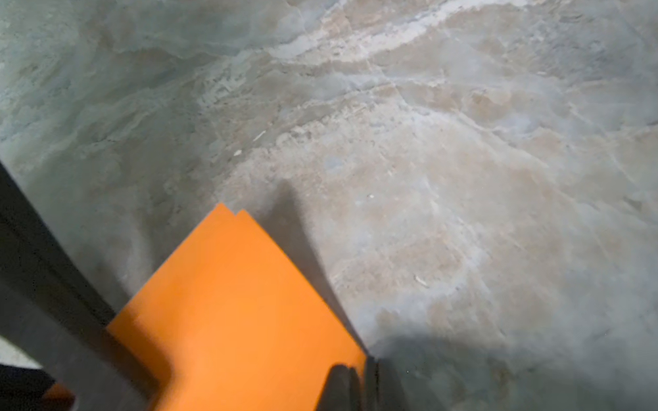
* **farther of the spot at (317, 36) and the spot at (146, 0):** the spot at (146, 0)
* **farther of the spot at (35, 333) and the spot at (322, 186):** the spot at (322, 186)
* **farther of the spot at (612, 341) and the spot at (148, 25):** the spot at (148, 25)
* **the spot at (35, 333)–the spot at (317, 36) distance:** 10.8 cm
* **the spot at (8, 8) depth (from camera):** 24.1 cm
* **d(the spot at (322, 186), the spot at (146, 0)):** 13.3 cm
